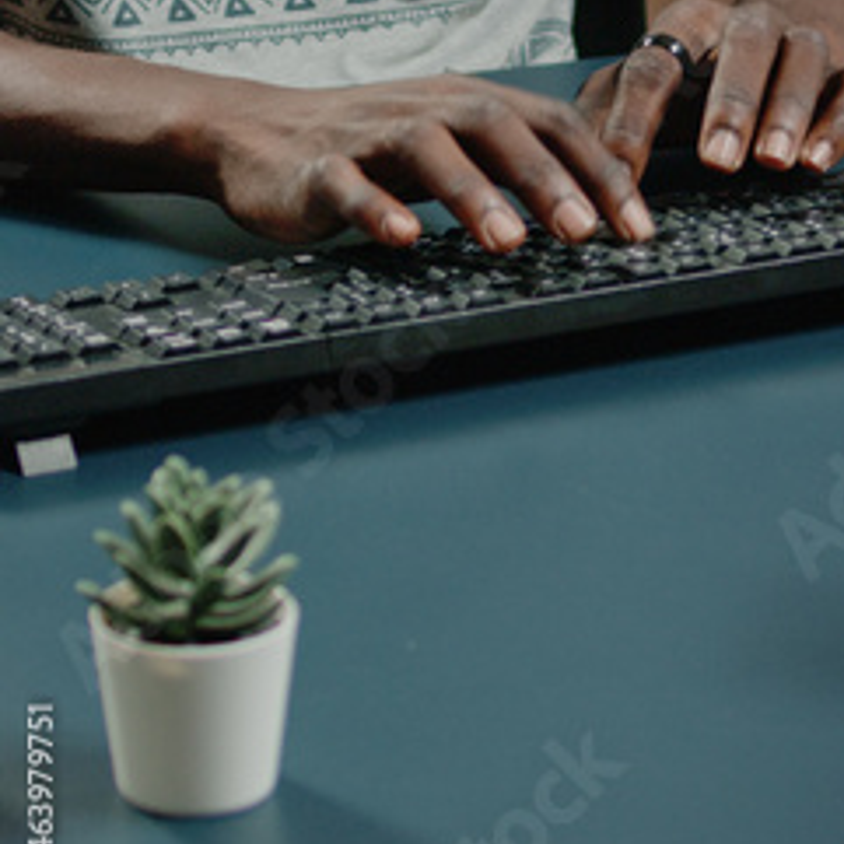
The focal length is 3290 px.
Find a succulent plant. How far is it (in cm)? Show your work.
Pixel: (194, 558)
Edges: (110, 621), (274, 499)
Size in the image = sqrt((274 - 110)**2 + (621 - 499)**2) = 204 px
True size ~ 7.1 cm
Depth = focal length * true size / size in the image = 3290 * 7.1 / 204 = 114.5 cm
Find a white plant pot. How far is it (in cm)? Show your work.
Pixel: (197, 716)
Edges: (110, 751), (292, 670)
Size in the image = sqrt((292 - 110)**2 + (751 - 670)**2) = 199 px
True size ~ 7.0 cm
Depth = focal length * true size / size in the image = 3290 * 7.0 / 199 = 115.7 cm
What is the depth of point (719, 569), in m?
1.30
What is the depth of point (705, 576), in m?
1.29
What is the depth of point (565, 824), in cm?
115.0
